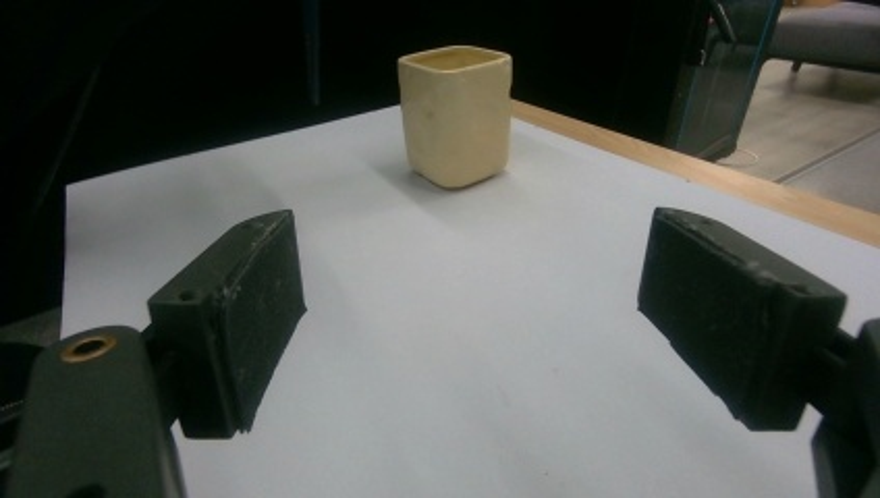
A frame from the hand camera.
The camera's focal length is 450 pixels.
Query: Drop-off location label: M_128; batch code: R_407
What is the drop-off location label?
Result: The drop-off location label is M_128.
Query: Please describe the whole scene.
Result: A pale yellow, square-sided cup with rounded corners stands on a white sheet covering a surface with a wooden edge. Two dark gripper fingers reach in from the left and right with a gap between them. The background is mostly dark, with a patch of floor and a grey piece of furniture at the upper right.
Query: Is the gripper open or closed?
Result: It is open.
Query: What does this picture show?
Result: It shows a robot gripper's view of a pale yellow cup standing on a white surface.
Query: What's the biggest dimension of the cup located at column 453, row 113?
Result: Approx. 14.1 cm
